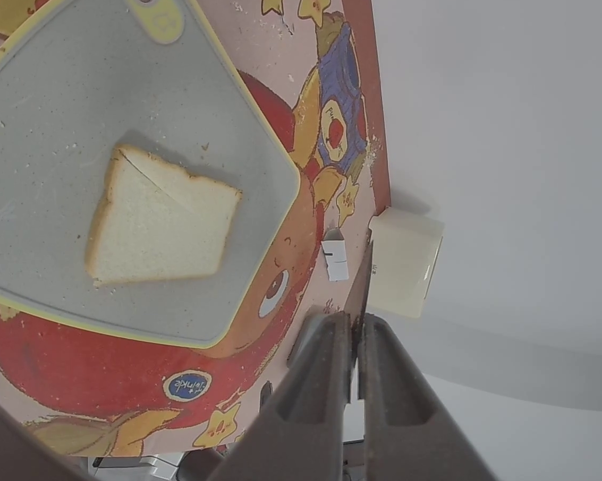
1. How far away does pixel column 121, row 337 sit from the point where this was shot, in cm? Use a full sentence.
Pixel column 121, row 337 appears at a camera distance of 18.1 centimetres.
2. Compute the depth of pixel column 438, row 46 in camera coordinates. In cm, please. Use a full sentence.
Seen from the camera, pixel column 438, row 46 lies at a depth of 30.5 centimetres.
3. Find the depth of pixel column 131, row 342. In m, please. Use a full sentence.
The z-distance from the camera to pixel column 131, row 342 is 0.189 metres.
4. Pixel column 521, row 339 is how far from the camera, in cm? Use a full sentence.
From where the picture was taken, pixel column 521, row 339 is about 110.1 centimetres away.
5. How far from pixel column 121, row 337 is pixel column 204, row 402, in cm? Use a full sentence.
In the real scene, pixel column 204, row 402 and pixel column 121, row 337 are separated by 14.7 centimetres, point to point.
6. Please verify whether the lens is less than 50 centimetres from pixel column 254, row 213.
Yep
